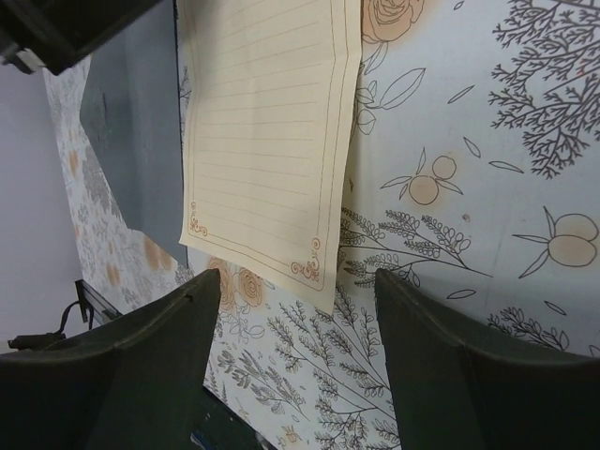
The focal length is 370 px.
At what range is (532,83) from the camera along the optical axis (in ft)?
0.326

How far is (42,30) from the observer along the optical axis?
6.82 inches

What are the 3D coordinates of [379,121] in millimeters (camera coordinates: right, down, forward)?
(30, -41, 140)

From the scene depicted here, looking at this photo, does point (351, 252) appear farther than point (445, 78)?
Yes

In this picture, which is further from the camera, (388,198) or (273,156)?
(273,156)

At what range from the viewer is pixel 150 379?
3.27 inches

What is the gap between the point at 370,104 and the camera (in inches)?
5.55

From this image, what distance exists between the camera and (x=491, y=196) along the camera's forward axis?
0.371ft

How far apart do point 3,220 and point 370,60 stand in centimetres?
81.2

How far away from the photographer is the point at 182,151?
27.7 centimetres

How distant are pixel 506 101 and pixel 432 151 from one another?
0.088ft

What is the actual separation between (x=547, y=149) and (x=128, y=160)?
0.368 m

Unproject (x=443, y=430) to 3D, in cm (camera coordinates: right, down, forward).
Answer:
(3.1, 4.4, 7.9)

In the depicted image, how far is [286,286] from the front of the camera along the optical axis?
0.659 ft

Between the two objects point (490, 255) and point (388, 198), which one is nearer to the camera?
point (490, 255)

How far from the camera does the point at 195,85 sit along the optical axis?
0.244 metres

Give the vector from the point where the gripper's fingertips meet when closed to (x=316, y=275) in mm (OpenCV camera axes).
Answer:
(9, 3, 31)

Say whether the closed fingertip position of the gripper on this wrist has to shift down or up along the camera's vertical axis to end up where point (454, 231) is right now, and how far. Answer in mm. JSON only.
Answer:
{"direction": "up", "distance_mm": 18}

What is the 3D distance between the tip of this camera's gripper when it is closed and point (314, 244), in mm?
32

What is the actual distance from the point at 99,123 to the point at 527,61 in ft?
1.236

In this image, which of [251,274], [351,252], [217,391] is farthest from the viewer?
[217,391]

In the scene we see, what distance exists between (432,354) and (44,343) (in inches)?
22.05

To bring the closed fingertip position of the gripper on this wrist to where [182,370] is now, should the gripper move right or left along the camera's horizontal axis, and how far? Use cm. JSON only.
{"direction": "left", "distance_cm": 3.3}

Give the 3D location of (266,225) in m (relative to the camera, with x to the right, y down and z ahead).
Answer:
(-0.019, -0.002, 0.206)

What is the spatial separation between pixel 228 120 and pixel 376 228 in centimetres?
12.0

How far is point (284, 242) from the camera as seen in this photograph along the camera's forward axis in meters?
0.196

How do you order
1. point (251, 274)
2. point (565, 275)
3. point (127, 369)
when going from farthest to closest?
point (251, 274) > point (565, 275) > point (127, 369)
